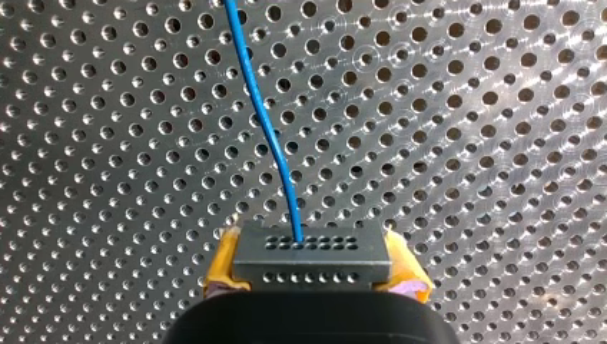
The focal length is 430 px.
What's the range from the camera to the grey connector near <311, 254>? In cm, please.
Somewhere near 11.3 centimeters.

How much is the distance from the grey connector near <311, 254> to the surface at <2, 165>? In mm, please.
Around 285 millimeters, point to point.

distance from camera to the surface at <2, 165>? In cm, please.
The surface at <2, 165> sits about 30.1 centimeters away.

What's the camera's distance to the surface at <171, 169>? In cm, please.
29.0 centimeters, roughly.

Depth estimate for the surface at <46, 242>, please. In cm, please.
The surface at <46, 242> sits about 32.4 centimeters away.

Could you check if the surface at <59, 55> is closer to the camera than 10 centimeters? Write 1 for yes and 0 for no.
0

